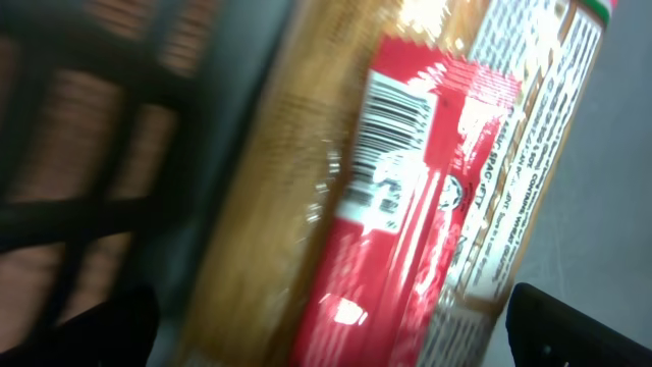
### Checking: how far is the surface at (249, 30) from my camera right now, in cm?
~9.3 centimetres.

### From the camera, how far is the surface at (488, 219), in cm?
~7.6 centimetres.

### Roughly how far is the surface at (249, 30) from the surface at (462, 178) in the actual scene, in cm?
~7.0 centimetres.

### How far from the camera would you say the surface at (462, 178) is, in cm?
~7.1 centimetres.

### distance from camera to the surface at (281, 273), in cm?
~7.6 centimetres.

### Depth of the surface at (288, 222) from the viewer, in cm?
~7.7 centimetres.

### Find the depth of the surface at (237, 289). (in cm)
~8.1 centimetres.

### Report the depth value at the surface at (518, 62). (in cm)
~7.5 centimetres.

